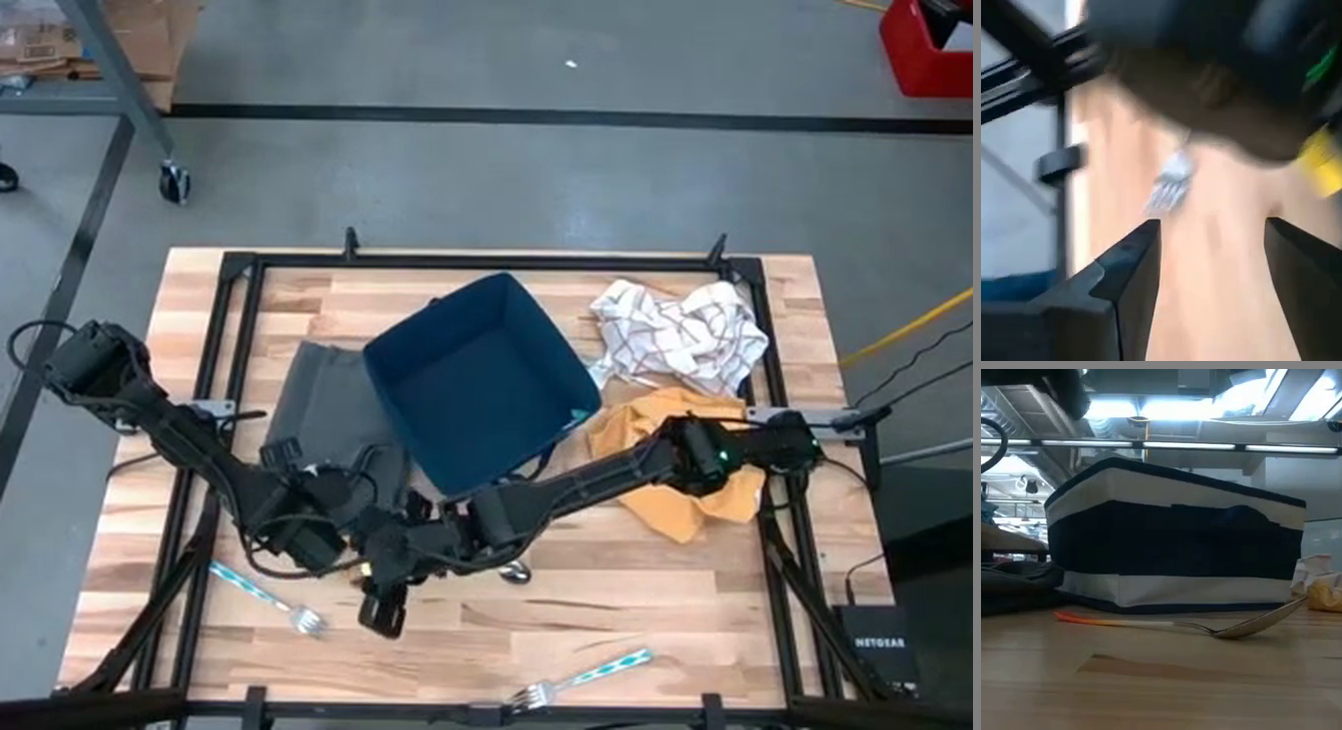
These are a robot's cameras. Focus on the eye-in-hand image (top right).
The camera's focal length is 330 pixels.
Q1. Do I correct left or right to get aligned with the fork located at (1169,185)?
A1. left

Q2. Looking down the gripper's axis, how far ahead of the tips is the fork located at (1169,185)? No need to be exact. Say it as you would aloud.
A2. sixteen centimetres

